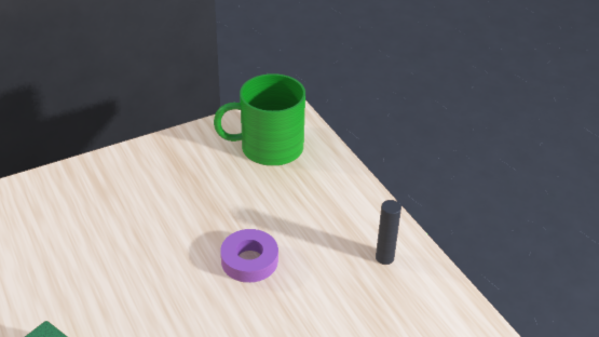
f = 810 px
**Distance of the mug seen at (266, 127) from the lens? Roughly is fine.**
Depth: 41 inches.

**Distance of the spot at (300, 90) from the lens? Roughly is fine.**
Depth: 42 inches.

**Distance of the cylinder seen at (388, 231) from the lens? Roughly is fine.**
Depth: 36 inches.

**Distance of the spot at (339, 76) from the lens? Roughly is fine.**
Depth: 108 inches.

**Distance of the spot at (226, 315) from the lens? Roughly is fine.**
Depth: 35 inches.

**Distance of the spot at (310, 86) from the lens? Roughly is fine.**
Depth: 106 inches.

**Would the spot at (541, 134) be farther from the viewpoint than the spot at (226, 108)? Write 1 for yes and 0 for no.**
1

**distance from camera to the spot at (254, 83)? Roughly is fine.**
I'd say 43 inches.

